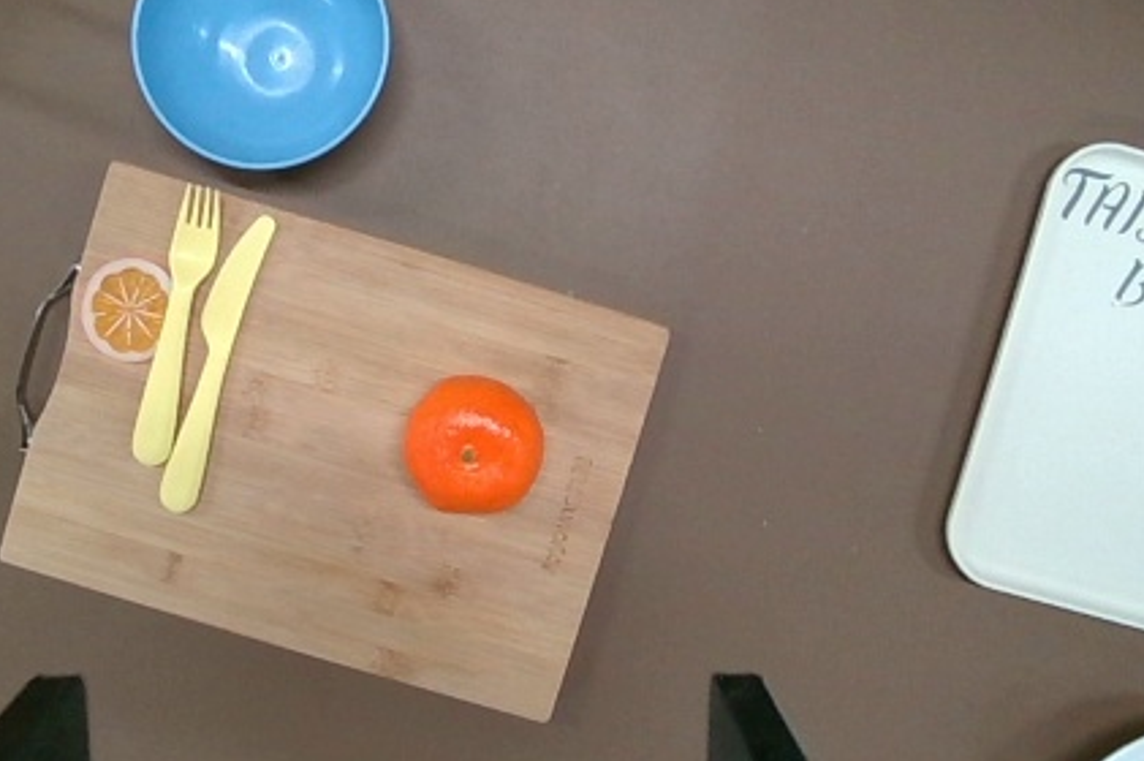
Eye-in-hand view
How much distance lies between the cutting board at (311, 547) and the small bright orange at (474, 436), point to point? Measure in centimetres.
13.0
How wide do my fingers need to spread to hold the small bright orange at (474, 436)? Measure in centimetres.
7.0
